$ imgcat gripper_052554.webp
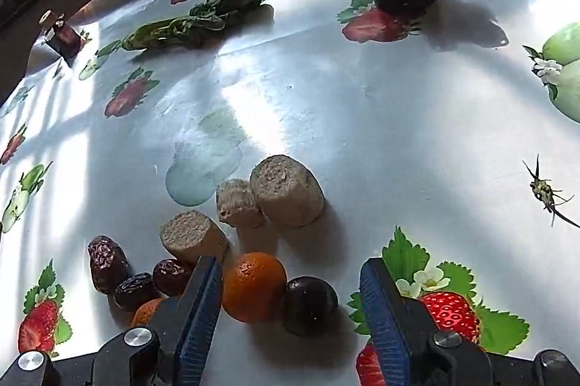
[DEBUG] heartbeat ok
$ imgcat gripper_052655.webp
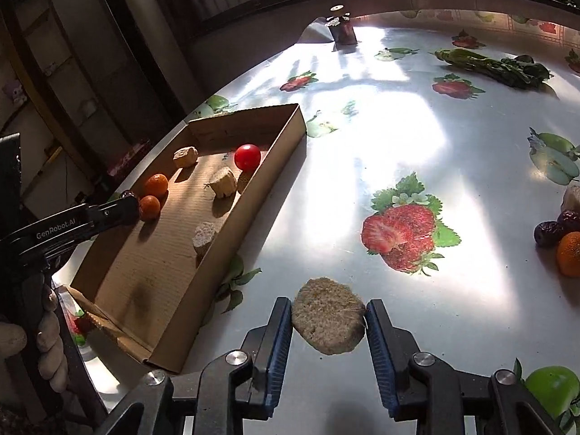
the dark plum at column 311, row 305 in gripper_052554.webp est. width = 24mm
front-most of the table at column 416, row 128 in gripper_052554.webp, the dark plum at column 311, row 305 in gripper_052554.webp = the dark plum
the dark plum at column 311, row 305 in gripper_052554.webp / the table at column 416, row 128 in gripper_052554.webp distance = 120mm
